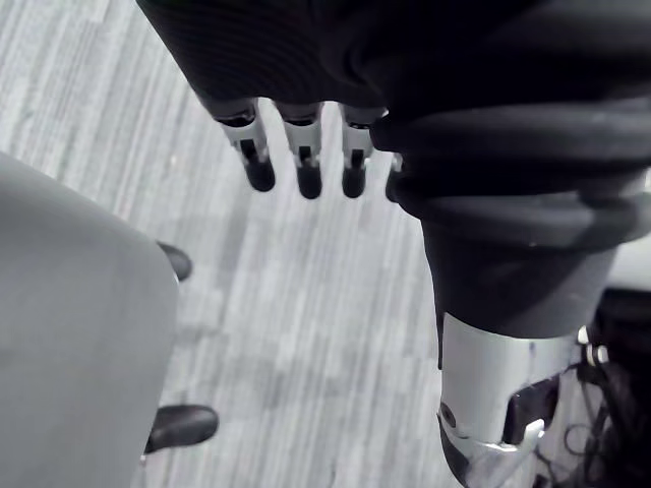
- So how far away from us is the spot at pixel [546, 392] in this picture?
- I'd say 8cm.
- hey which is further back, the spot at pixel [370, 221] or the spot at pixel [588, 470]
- The spot at pixel [588, 470] sits farther back.
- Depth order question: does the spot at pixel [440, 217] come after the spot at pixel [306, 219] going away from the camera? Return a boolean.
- False
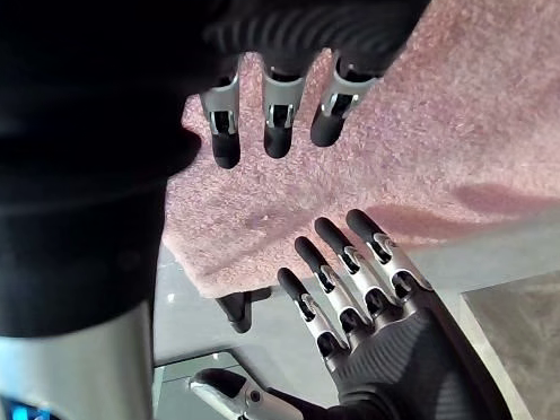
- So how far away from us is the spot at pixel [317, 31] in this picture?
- I'd say 7cm.
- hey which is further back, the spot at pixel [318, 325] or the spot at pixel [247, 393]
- The spot at pixel [318, 325] sits farther back.
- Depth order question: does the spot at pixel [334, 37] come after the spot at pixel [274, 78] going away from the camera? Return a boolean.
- False
